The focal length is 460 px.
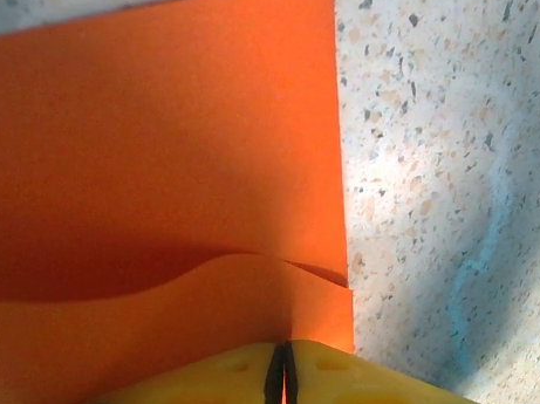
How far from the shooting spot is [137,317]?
0.068 metres

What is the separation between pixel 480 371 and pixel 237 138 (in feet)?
0.541

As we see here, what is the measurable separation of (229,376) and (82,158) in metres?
0.041

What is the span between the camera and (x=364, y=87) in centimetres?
8.2

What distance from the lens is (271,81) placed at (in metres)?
0.067

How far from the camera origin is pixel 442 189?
0.112m

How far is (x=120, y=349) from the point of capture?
0.223 feet

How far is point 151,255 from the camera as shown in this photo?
0.217 feet

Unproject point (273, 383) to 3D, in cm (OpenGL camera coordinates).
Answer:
(0.1, -3.2, -8.0)

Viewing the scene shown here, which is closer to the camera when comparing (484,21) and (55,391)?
(55,391)

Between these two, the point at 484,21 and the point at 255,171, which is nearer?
the point at 255,171

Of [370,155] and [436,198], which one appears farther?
[436,198]

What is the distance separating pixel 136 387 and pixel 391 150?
0.065 meters

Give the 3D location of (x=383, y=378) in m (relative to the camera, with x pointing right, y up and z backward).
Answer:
(0.018, -0.028, -0.072)

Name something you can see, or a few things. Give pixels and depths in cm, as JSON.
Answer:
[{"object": "table", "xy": [462, 88], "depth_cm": 10.2}, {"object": "orange paper", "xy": [122, 182], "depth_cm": 5.9}]

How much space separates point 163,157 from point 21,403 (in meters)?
0.038

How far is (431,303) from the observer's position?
0.431 feet

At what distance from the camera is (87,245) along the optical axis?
60 millimetres
